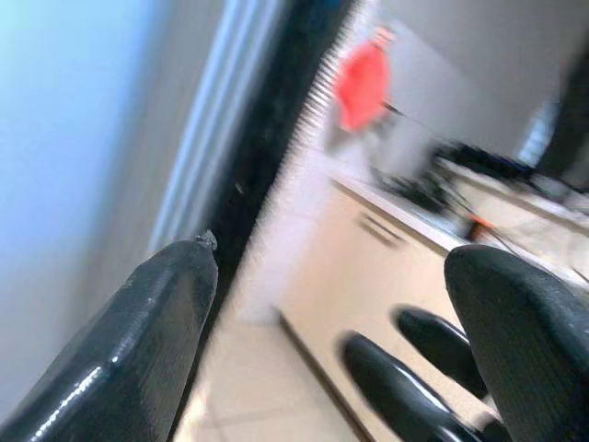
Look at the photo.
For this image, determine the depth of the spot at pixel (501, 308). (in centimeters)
Somewhere near 7.6 centimeters.
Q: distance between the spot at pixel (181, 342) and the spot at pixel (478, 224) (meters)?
Around 1.025 meters, point to point.
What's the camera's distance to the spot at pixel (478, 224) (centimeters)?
Estimated at 97.6 centimeters.
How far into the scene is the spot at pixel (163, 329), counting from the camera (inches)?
The camera is 2.6 inches from the spot at pixel (163, 329).
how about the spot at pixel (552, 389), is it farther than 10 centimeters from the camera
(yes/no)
no
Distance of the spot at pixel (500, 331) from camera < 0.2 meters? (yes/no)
yes
